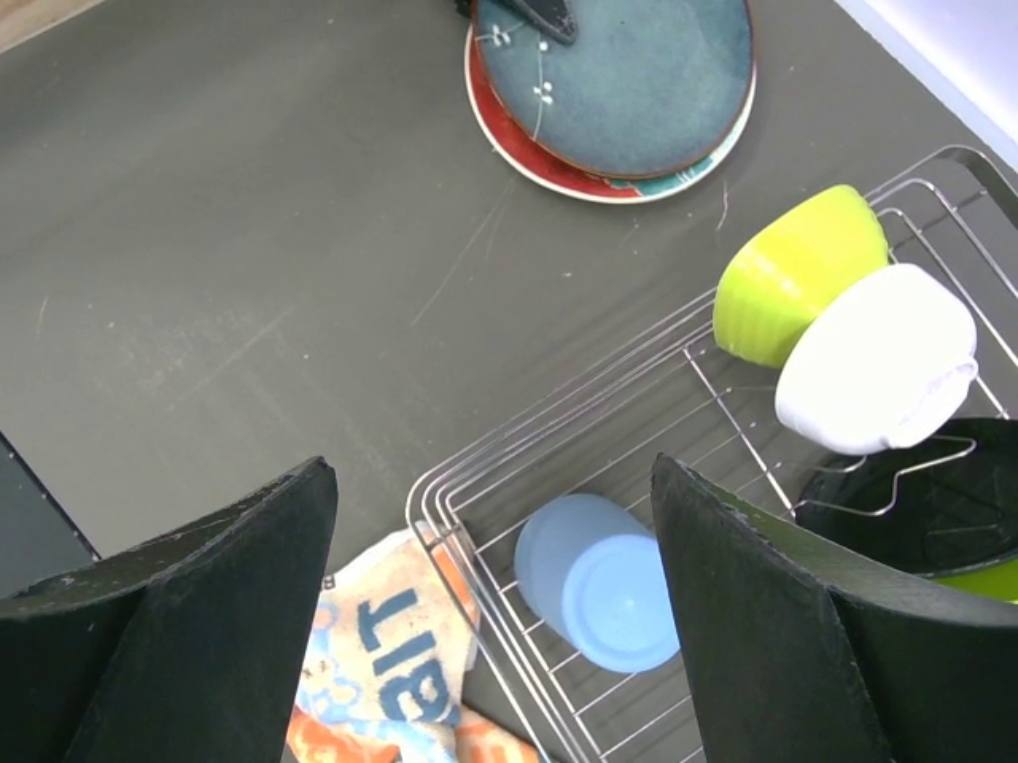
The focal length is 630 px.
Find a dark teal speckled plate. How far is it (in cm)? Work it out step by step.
Location: (633, 102)
Edges: (495, 89), (748, 89)
Span in pixels = 748 - 495 = 253 px
Actual span ~ 18.9 cm
Distance from the camera = focal length * actual span / span in pixels = 630 * 18.9 / 253 = 47.1 cm
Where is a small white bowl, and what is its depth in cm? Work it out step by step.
Location: (882, 369)
Edges: (817, 443), (950, 293)
Span in pixels = sqrt((950 - 817)**2 + (443 - 293)**2) = 200 px
Actual span ~ 10.0 cm
Distance from the camera = focal length * actual span / span in pixels = 630 * 10.0 / 200 = 31.5 cm
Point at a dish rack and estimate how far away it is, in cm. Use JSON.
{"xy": [673, 396], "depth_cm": 44.9}
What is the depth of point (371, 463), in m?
0.434
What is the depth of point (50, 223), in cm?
45.2
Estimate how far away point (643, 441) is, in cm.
44.3
